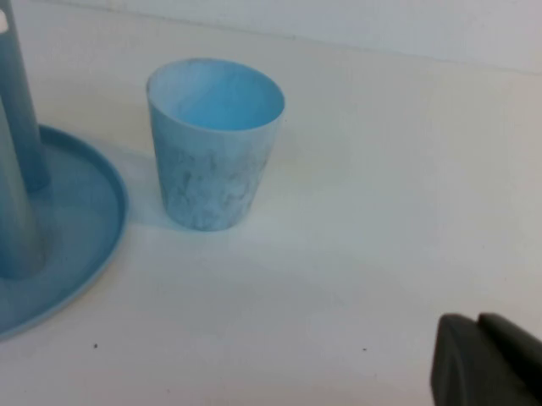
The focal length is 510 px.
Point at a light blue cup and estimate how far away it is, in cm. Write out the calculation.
Pixel: (217, 109)
Endpoints: (211, 59), (232, 225)
Size in pixels = √((232 − 211)² + (225 − 59)²) = 167 px
Actual size ≈ 10.2 cm
Distance from the camera = focal length × actual size ÷ size in pixels = 510 × 10.2 ÷ 167 = 31.1 cm
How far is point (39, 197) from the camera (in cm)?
32.1
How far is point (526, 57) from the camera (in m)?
0.595
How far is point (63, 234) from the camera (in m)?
0.300
